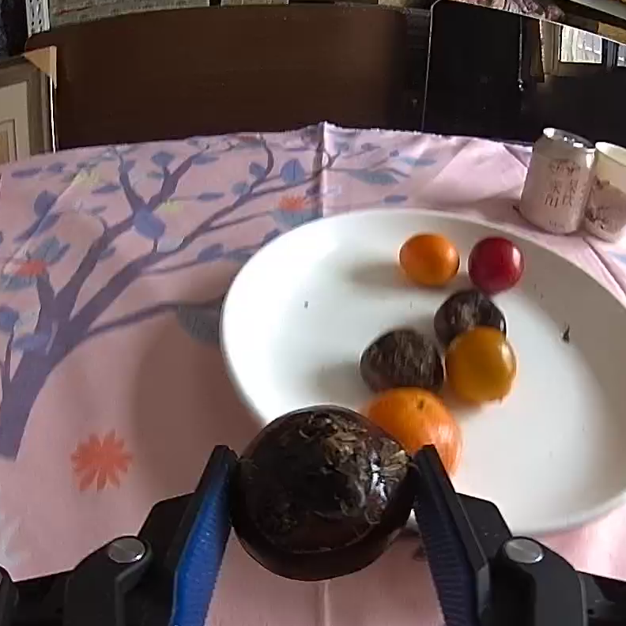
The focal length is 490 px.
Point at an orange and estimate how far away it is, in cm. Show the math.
Location: (415, 416)
Edges: (384, 391), (459, 456)
Apparent span = sqrt((459 - 384)**2 + (456 - 391)**2) = 99 px
Actual span ~ 4.0 cm
Depth = focal length * actual span / apparent span = 490 * 4.0 / 99 = 19.8 cm
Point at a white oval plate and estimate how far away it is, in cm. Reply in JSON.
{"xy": [577, 434], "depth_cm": 23.2}
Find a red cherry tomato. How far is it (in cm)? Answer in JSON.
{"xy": [494, 266], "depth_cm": 30.6}
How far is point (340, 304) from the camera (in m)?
0.30
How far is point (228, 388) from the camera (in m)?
0.25
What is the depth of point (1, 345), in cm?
26.2
